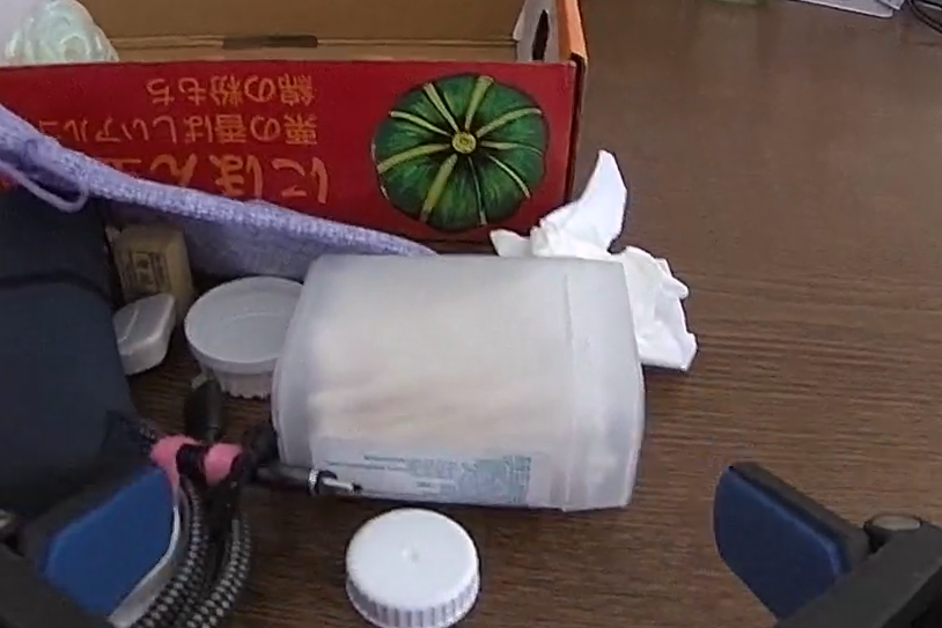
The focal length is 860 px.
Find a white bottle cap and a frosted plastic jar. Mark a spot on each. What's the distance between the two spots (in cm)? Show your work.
White bottle cap: at (412, 568), depth: about 18.2 cm
Frosted plastic jar: at (465, 383), depth: about 19.2 cm
Offset across the image: about 4.2 cm
Depth offset = 19.2 - 18.2 = 1.0 cm
Distance = sqrt(offset across the image^2 + depth offset^2) = sqrt(4.2^2 + 1.0^2) = 4.3 cm
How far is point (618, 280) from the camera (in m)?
0.217
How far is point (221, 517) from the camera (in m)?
0.183
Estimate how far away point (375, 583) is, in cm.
17.8
